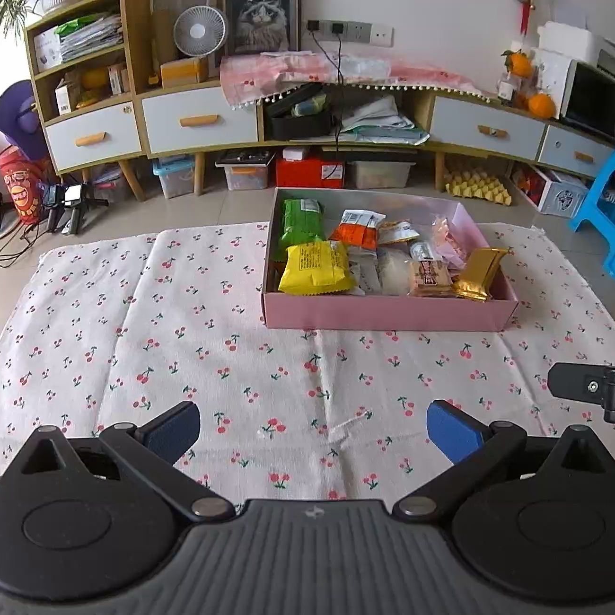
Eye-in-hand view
The yellow packet seen at 317,267 less wide than 10 centimetres?

yes

How long would a straight line from the green packet seen at 301,221 to the cherry-print cloth seen at 122,329 be?

21.9 centimetres

how far away is the cherry-print cloth seen at 122,329 from the camera in this shot

32.2 centimetres

In terms of depth, which comes first from the camera: the green packet seen at 301,221 or the box seen at 556,193?

the green packet

